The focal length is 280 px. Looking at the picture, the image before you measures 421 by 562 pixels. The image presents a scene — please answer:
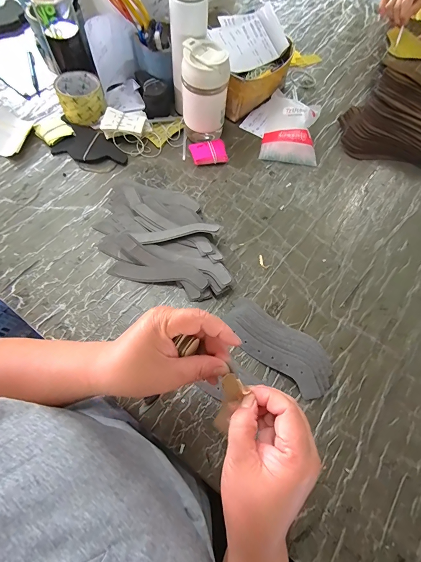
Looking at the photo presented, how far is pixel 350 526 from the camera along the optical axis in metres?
0.35

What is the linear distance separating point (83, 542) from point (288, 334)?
33.1cm

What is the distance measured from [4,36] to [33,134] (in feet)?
1.20

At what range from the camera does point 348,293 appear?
0.47 m

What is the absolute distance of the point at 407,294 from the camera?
481mm

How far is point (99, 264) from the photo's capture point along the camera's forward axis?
1.551 ft

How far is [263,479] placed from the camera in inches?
8.26

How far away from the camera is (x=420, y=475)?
37.4cm

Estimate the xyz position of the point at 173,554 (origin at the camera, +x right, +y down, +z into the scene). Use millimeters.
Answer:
(-29, 213, 220)

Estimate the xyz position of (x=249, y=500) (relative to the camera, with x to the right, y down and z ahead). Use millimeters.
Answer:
(29, 164, 210)

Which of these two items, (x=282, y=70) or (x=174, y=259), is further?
(x=282, y=70)

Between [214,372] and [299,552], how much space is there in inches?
10.72

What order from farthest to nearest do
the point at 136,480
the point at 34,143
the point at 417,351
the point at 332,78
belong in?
the point at 332,78 → the point at 34,143 → the point at 417,351 → the point at 136,480

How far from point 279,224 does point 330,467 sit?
1.257 ft

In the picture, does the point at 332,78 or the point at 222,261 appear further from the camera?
the point at 332,78

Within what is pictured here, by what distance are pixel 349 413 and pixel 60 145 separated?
2.274 ft

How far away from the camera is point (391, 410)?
0.40 m

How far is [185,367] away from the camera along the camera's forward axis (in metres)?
0.24

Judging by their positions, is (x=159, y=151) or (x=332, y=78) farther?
(x=332, y=78)

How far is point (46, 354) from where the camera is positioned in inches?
11.50

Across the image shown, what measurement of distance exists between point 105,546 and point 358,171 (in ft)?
2.25

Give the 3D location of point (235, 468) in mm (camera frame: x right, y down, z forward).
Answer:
(20, 147, 221)

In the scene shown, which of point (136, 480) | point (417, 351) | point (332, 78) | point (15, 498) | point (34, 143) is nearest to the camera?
point (15, 498)
